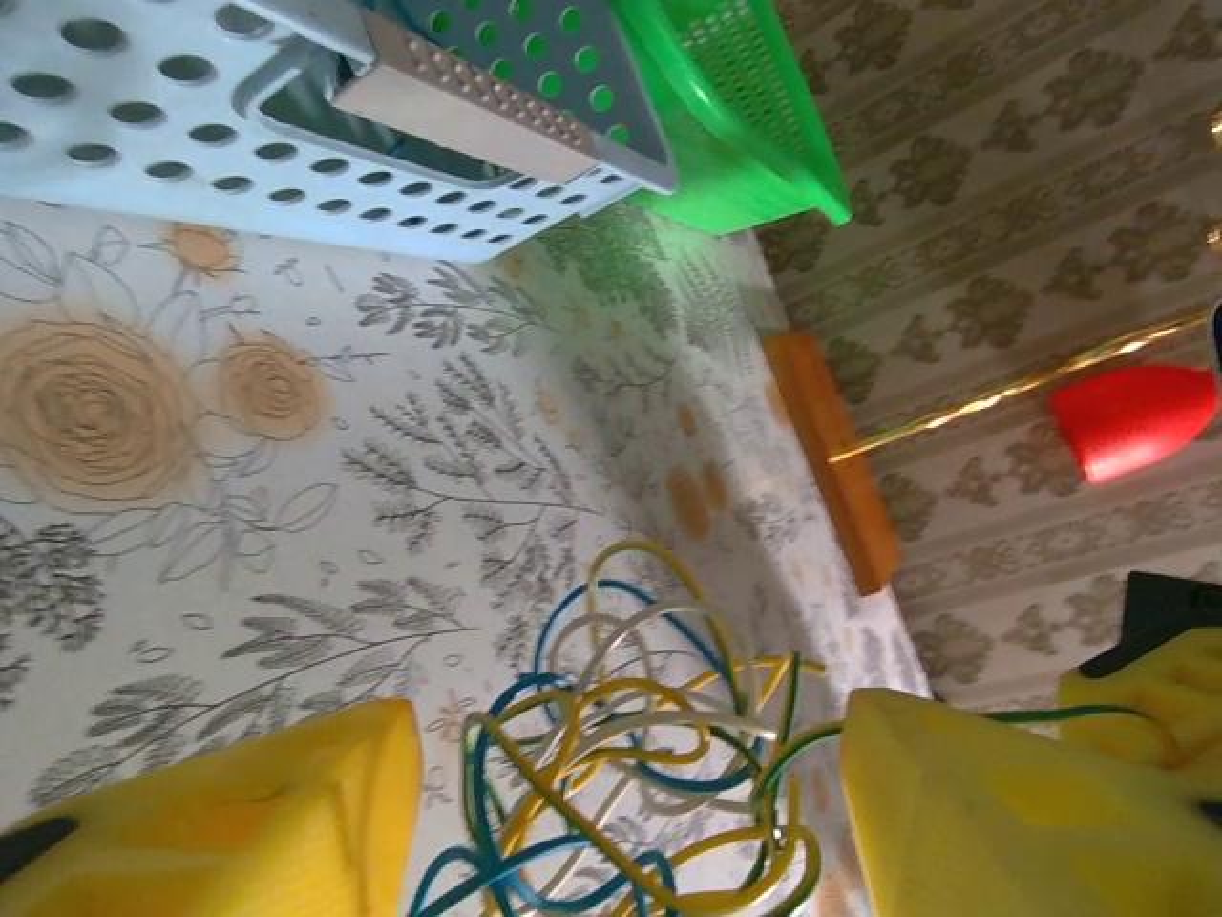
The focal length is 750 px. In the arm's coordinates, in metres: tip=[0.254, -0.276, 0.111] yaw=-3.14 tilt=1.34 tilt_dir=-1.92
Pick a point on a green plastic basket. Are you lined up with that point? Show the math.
Green plastic basket: at (739, 119)
Spot straight below the gripper: (205, 841)
Gap right in the image ≈ 0.065 m
Gap up in the image ≈ 0.261 m
Image right, in the arm's axes = (cos(yaw), sin(yaw)) = (cos(-3.14), sin(-3.14)) = (-1.000, -0.002)
Image up, in the arm's axes = (-sin(yaw), cos(yaw)) = (0.002, -1.000)
Move = gap right × image right + gap up × image up = 0.065 × (-1.000, -0.002) + 0.261 × (0.002, -1.000) = (-0.064, -0.261) m
Goal = tip + move = (0.254, -0.276) + (-0.064, -0.261) = (0.190, -0.537) m
Length of the move = √((-0.064)² + (-0.261)²) = 0.269 m
Lined up (within 0.02 m)? 0.269 ≥ 0.02, so no
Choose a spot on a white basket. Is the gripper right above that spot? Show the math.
White basket: at (172, 109)
Spot straight below the gripper: (205, 841)
Gap right in the image ≈ -0.075 m
Gap up in the image ≈ 0.101 m
Image right, in the arm's axes = (cos(yaw), sin(yaw)) = (cos(-3.14), sin(-3.14)) = (-1.000, -0.002)
Image up, in the arm's axes = (-sin(yaw), cos(yaw)) = (0.002, -1.000)
Move = gap right × image right + gap up × image up = -0.075 × (-1.000, -0.002) + 0.101 × (0.002, -1.000) = (0.075, -0.101) m
Goal = tip + move = (0.254, -0.276) + (0.075, -0.101) = (0.329, -0.377) m
Length of the move = √(0.075² + (-0.101)²) = 0.126 m
Lined up (within 0.02 m)? 0.126 ≥ 0.02, so no
